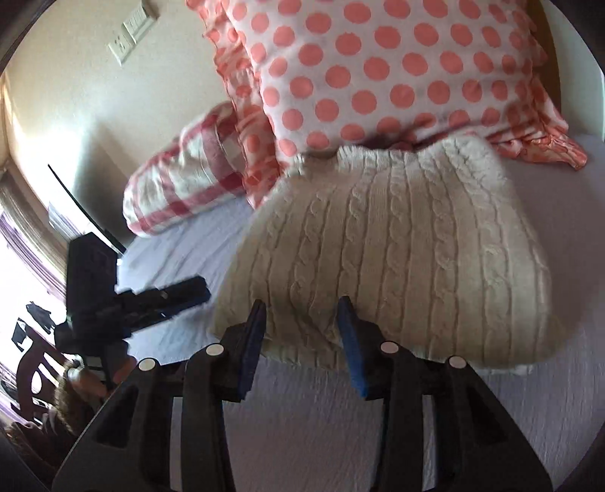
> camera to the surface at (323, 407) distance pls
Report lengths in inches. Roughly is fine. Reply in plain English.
Relative to the camera, the surface at (323, 407) sits at a depth of 5 inches.
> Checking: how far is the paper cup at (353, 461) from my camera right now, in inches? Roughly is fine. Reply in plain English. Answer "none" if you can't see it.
none
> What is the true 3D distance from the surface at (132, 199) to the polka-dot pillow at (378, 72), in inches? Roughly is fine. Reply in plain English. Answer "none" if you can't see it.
The real-world distance between the surface at (132, 199) and the polka-dot pillow at (378, 72) is approximately 21 inches.
